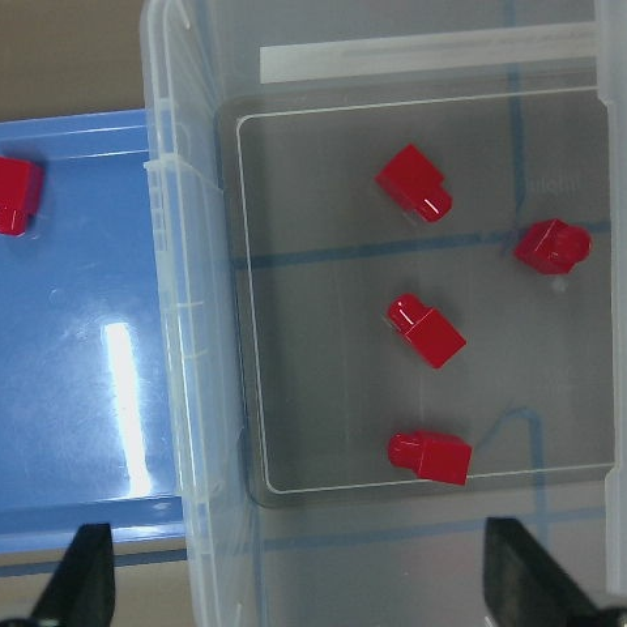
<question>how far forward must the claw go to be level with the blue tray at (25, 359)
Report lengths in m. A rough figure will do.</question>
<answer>about 0.34 metres</answer>
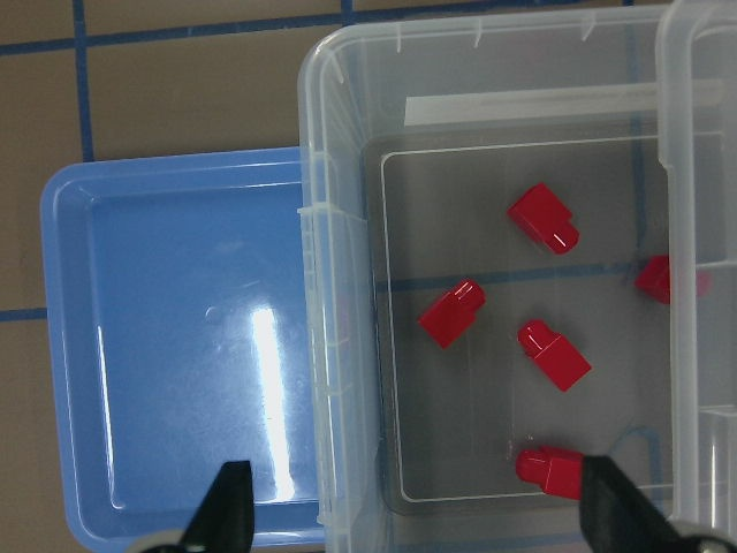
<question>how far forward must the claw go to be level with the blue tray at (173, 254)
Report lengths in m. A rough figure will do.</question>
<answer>about 0.32 metres</answer>
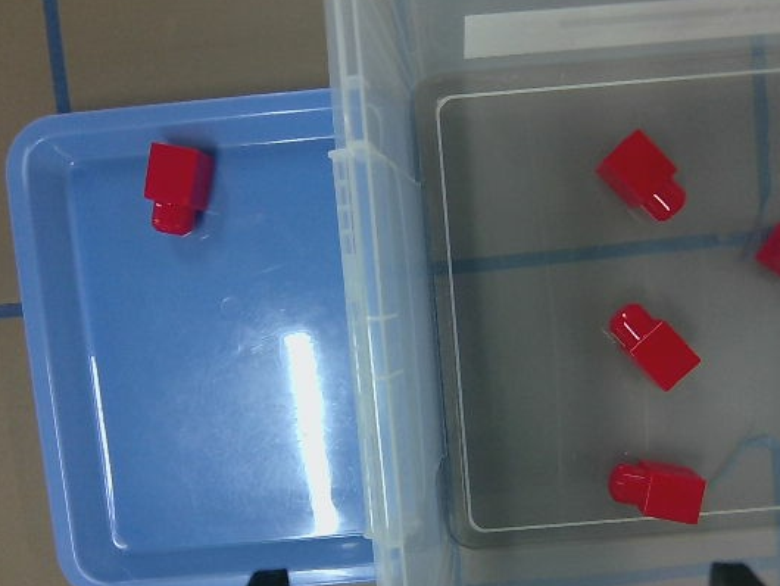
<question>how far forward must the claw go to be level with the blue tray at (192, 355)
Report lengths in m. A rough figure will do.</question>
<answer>about 0.33 metres</answer>
